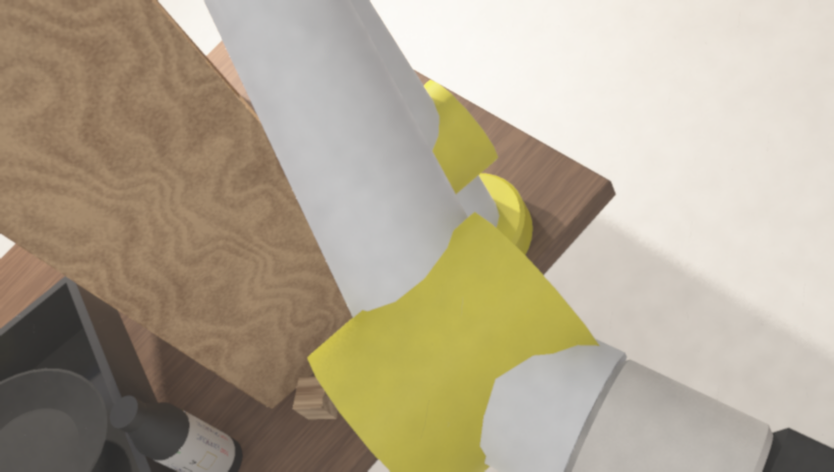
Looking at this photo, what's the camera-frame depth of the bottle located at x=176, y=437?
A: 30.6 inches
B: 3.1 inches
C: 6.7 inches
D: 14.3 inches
A

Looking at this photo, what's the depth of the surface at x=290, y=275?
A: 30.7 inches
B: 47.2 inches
A

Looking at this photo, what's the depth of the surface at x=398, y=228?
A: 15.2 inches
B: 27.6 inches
A

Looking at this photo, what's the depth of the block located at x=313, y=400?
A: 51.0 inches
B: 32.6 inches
B

